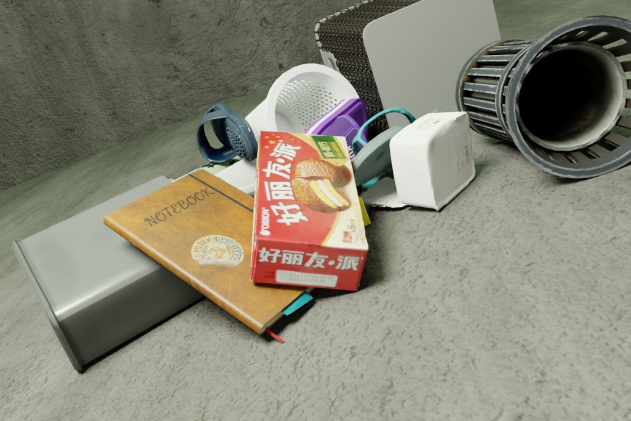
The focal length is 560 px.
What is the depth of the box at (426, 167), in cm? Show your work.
Edge pixels: (368, 188), (465, 187)
Actual size parallel to the image plane ≈ 12.6 cm
Size in the image = √((465 - 368)² + (188 - 187)²) = 97 px
Depth = focal length · actual size / size in the image = 560 · 12.6 / 97 = 72.7 cm
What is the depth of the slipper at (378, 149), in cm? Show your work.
Edge pixels: (394, 107), (359, 186)
Actual size parallel to the image plane ≈ 12.3 cm
Size in the image = √((394 - 359)² + (186 - 107)²) = 86 px
Depth = focal length · actual size / size in the image = 560 · 12.3 / 86 = 80.1 cm
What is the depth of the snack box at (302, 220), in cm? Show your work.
Edge pixels: (309, 135), (309, 287)
Actual size parallel to the image plane ≈ 17.6 cm
Size in the image = 287 - 135 = 152 px
Depth = focal length · actual size / size in the image = 560 · 17.6 / 152 = 64.8 cm
